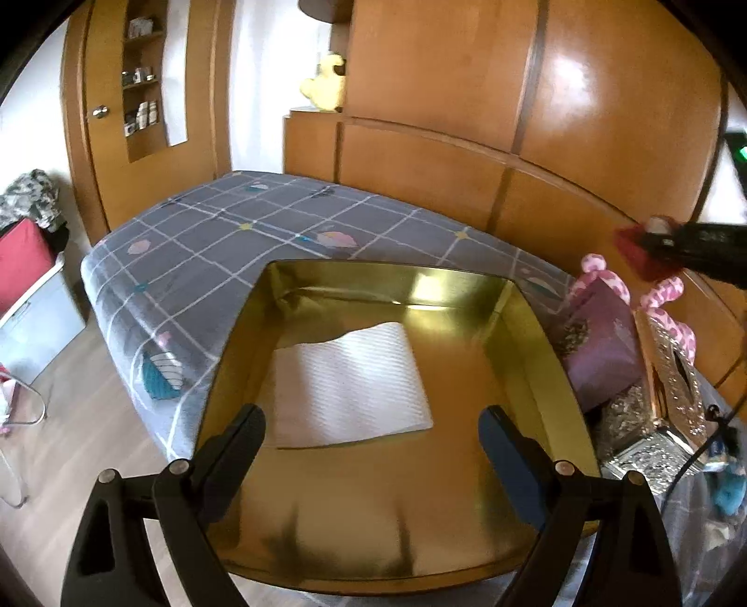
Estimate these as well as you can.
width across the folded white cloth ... 125 millimeters
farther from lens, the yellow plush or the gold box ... the yellow plush
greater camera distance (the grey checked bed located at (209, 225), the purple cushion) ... the grey checked bed
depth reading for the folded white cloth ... 235 millimeters
